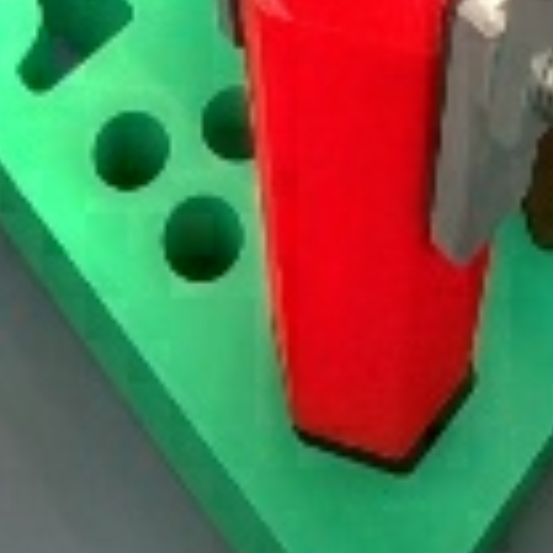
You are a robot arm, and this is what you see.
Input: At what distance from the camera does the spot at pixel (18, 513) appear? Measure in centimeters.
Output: Roughly 25.2 centimeters
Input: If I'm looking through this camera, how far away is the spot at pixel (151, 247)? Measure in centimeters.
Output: Roughly 22.8 centimeters
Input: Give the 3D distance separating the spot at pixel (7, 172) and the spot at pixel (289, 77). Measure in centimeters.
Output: Roughly 13.8 centimeters
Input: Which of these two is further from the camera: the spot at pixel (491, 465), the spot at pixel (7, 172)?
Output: The spot at pixel (7, 172)
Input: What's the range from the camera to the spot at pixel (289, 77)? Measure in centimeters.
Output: Roughly 12.7 centimeters
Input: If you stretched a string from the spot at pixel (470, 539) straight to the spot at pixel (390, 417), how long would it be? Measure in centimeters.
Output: Roughly 3.3 centimeters
